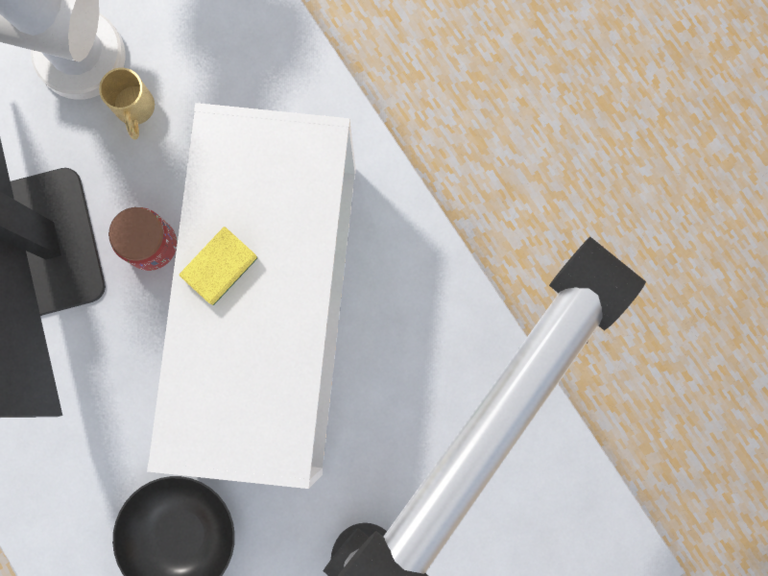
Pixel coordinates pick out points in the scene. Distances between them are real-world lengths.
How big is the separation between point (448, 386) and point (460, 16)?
1.187m

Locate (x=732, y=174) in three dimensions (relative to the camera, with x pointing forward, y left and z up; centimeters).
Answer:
(235.9, -82.2, 26.9)

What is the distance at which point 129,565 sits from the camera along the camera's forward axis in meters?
1.479

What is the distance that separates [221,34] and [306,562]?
84.4 centimetres

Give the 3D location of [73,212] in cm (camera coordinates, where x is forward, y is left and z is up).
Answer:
(156.7, 48.7, 11.8)

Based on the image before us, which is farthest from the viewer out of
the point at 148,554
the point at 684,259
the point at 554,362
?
the point at 684,259

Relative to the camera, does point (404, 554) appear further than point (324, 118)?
No

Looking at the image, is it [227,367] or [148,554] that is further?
[148,554]

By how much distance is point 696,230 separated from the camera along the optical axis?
92.21 inches

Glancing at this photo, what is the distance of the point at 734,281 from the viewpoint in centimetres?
232.7

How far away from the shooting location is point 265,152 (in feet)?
4.295

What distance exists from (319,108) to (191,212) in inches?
15.02

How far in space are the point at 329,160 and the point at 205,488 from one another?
53.2 centimetres

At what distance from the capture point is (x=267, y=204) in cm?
130.0

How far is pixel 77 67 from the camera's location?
1542 millimetres

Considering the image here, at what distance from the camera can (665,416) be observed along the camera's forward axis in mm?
2289

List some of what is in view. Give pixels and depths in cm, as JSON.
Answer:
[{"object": "mug", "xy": [124, 93], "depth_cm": 159.7}, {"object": "sponge", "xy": [218, 266], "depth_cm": 126.2}]

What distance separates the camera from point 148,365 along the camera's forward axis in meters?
1.547
